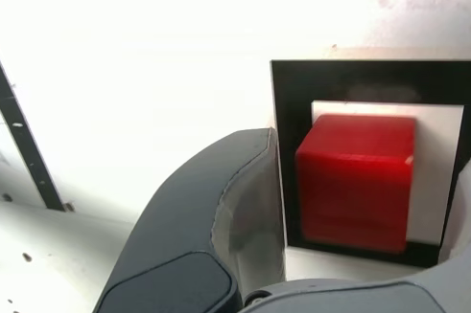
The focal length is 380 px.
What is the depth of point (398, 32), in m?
0.14
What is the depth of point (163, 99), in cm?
19.2
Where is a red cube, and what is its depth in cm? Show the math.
Location: (355, 159)
Opposite edges: (297, 179), (410, 185)
Size in the image = sqrt((410 - 297)^2 + (185 - 179)^2) = 113 px
True size: about 3.9 cm
Distance = focal length * true size / size in the image = 380 * 3.9 / 113 = 13.1 cm
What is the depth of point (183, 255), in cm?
7.3
